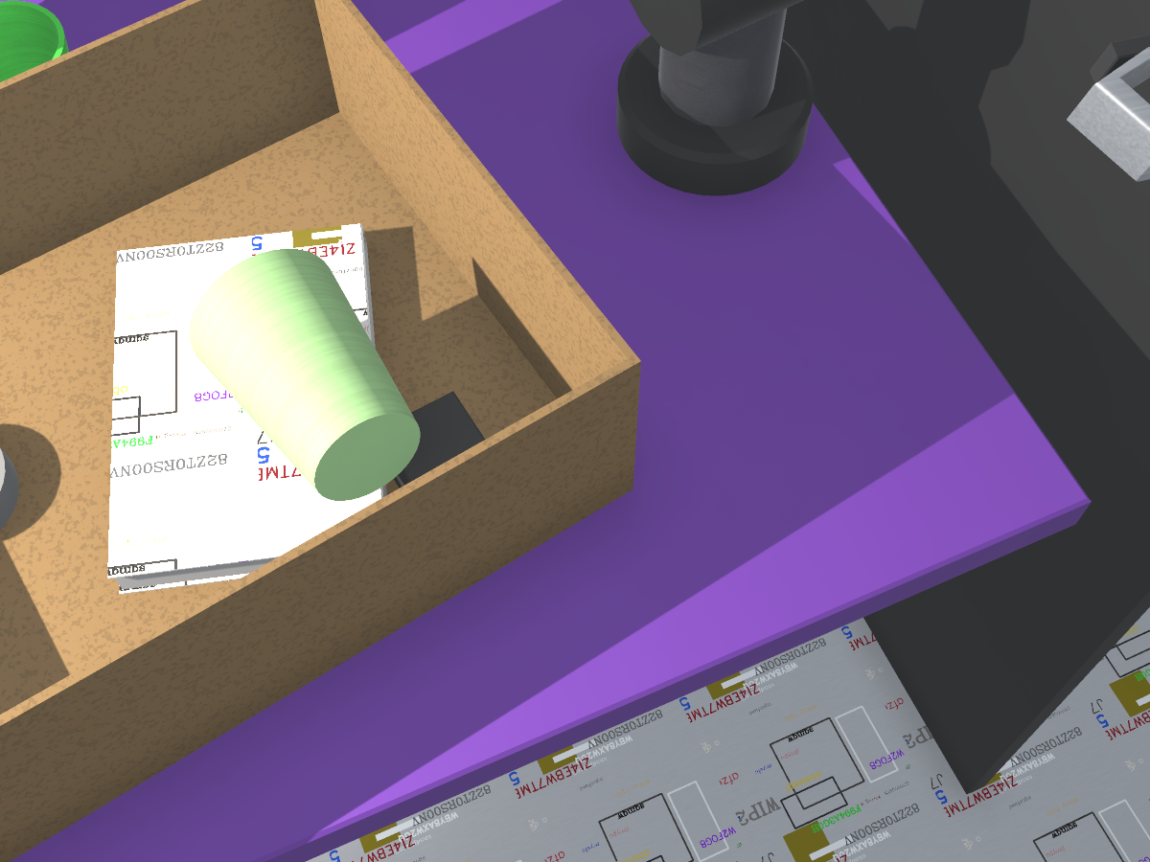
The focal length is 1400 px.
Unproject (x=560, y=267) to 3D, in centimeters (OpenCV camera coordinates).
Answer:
(-0.7, -7.2, 61.8)

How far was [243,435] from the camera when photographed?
689 mm

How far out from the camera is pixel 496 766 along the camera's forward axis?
0.642 meters

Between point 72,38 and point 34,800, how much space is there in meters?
0.482

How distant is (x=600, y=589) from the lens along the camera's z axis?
67.3 cm

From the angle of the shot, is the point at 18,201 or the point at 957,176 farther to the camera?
the point at 957,176

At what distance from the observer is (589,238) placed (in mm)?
775

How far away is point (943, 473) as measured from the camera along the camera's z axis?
0.702 meters

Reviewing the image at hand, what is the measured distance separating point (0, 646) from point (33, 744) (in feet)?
0.427

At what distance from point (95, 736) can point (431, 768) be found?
147 millimetres

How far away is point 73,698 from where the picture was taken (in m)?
0.535

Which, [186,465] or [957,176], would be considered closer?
[186,465]

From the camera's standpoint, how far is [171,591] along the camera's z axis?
2.200 ft

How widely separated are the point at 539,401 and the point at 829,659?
0.752 meters

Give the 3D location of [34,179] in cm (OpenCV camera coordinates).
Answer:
(-28.0, -13.0, 72.5)

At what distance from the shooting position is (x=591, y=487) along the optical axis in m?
0.667

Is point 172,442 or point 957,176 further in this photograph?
point 957,176
